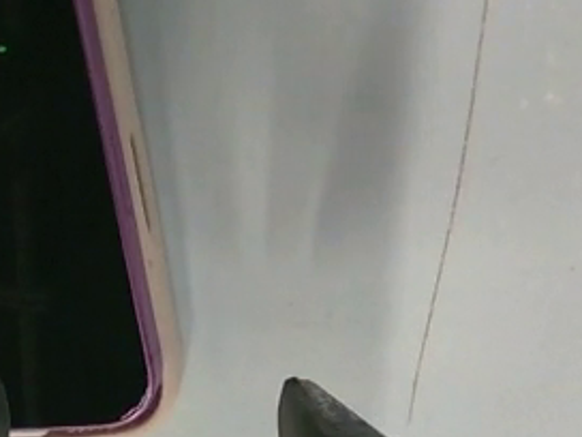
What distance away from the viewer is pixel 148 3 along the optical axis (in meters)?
0.163

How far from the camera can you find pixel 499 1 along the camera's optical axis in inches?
6.27

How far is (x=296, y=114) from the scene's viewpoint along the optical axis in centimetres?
16.6

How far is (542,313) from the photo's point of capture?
172 mm

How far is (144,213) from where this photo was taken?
0.538ft

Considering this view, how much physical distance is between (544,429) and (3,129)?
0.405 feet

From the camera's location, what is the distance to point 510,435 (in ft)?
0.587

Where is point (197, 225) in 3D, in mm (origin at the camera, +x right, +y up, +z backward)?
(-20, -1, -173)

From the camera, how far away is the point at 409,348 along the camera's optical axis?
0.576ft

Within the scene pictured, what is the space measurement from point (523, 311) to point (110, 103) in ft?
0.293

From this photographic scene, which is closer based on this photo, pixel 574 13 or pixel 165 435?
pixel 574 13

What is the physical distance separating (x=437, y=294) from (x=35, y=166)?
0.083m

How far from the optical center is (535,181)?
16.6 cm

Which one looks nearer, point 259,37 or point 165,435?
point 259,37

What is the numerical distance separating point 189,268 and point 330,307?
0.030 m

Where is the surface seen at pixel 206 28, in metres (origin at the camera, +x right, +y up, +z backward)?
(-0.017, 0.036, -0.164)

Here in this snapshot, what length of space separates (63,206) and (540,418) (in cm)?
10.5

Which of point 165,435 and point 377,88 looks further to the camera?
point 165,435

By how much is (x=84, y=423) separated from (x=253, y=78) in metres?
0.078

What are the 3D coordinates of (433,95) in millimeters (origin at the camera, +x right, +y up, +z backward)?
(25, 22, -164)

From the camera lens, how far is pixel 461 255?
0.171m
